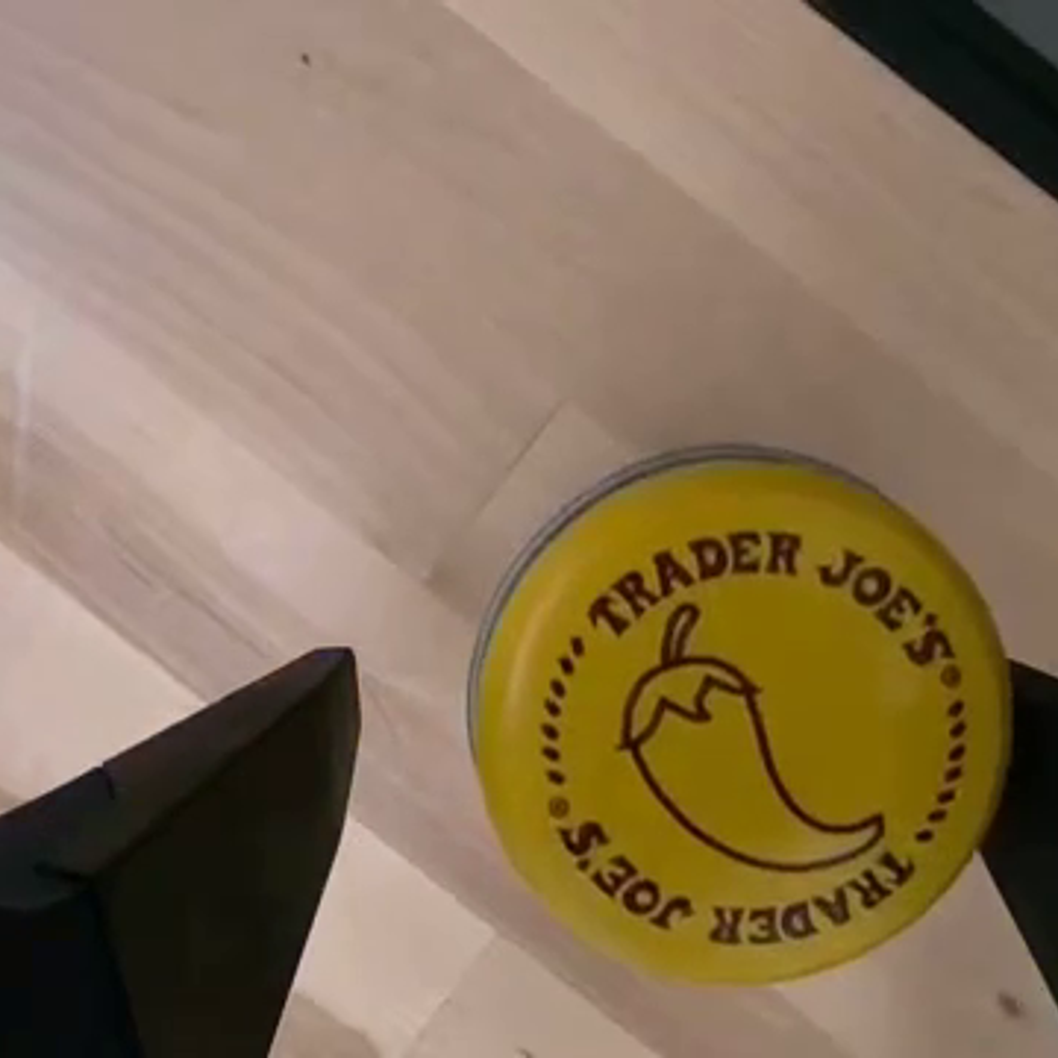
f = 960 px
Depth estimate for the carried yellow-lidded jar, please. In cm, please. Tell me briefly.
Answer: Around 8.4 centimeters.
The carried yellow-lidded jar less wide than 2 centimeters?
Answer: no
